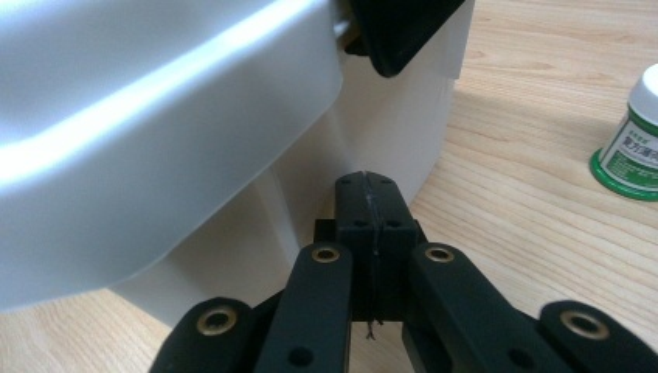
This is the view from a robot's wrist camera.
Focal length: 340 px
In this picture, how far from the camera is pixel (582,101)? Around 223 millimeters.
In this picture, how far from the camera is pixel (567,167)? Around 190 millimeters.
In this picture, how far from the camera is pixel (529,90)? Around 239 millimeters.
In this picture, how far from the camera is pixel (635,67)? Around 240 millimeters.
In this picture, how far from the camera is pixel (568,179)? Around 184 millimeters.
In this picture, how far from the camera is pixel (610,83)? Around 232 millimeters.
